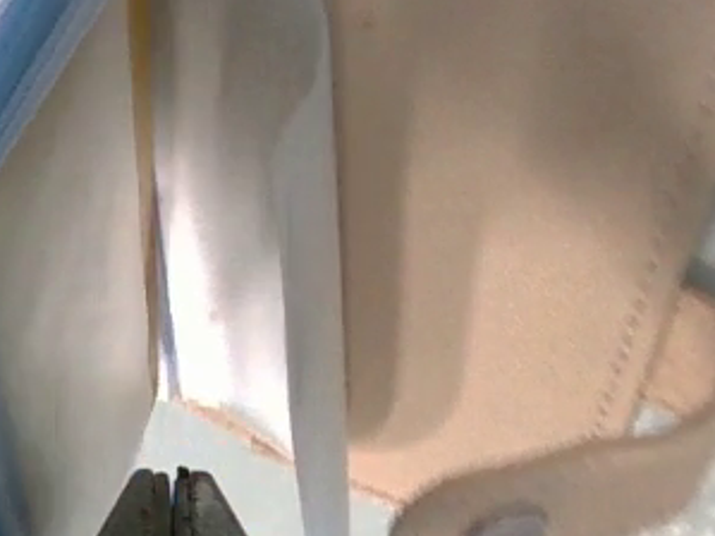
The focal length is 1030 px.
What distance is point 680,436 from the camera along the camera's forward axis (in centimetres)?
12.2

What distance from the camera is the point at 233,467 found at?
200 mm

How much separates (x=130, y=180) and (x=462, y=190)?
4.5 cm

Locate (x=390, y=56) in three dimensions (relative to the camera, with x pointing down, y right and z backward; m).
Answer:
(-0.025, 0.003, -0.127)

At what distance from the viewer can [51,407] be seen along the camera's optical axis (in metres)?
0.124

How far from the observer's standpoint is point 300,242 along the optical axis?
14.5 cm

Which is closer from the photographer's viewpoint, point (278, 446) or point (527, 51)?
point (527, 51)

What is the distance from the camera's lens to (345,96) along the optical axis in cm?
13.3

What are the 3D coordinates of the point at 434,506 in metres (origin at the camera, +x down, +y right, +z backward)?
(0.026, 0.008, -0.113)

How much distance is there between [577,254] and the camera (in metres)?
0.131

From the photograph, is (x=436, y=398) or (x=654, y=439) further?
(x=436, y=398)

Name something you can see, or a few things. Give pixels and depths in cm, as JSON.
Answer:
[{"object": "credit card", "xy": [137, 77], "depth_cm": 13.7}]

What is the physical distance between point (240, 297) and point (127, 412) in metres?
0.025

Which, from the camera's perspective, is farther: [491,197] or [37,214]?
[491,197]

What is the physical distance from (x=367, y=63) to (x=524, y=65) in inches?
0.75

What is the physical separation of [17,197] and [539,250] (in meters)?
0.064

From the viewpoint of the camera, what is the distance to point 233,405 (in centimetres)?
18.2

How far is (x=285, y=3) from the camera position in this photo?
0.126m
